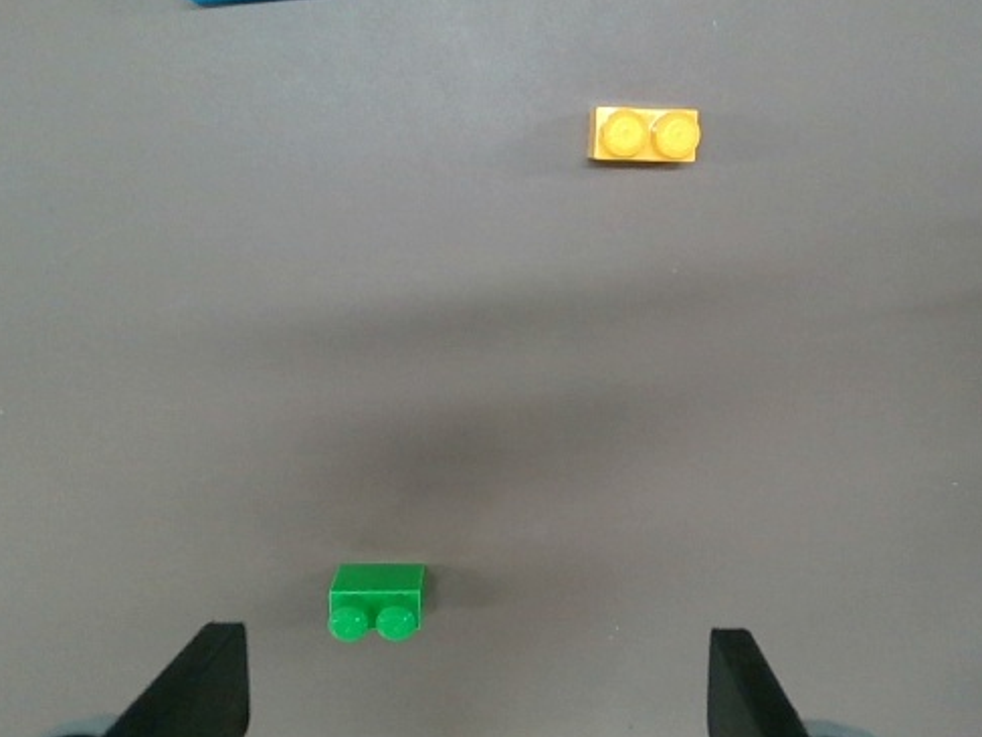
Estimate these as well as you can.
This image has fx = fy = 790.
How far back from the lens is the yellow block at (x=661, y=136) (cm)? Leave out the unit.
46.0

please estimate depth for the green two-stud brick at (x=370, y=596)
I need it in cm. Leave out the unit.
54.3

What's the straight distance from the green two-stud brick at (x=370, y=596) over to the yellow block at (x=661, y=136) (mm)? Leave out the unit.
362

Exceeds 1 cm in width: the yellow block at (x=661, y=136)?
yes

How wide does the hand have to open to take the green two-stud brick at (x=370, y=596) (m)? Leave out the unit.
0.046

